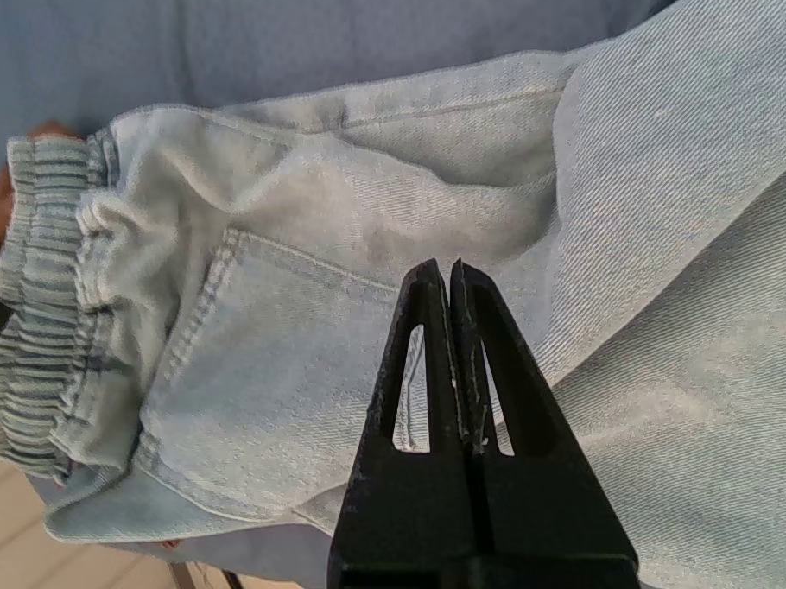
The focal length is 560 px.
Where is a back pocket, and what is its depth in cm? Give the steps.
Position in the image: (266, 380)
Endpoints: (218, 513), (315, 259)
Size in pixels = sqrt((315 - 218)^2 + (513 - 259)^2) = 272 px
Real size ≈ 12.1 cm
Distance = focal length * real size / size in pixels = 560 * 12.1 / 272 = 24.9 cm
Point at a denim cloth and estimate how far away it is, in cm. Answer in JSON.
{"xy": [681, 177], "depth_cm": 13.8}
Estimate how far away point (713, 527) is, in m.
0.223
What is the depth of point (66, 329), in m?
0.268
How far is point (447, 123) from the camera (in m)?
0.214
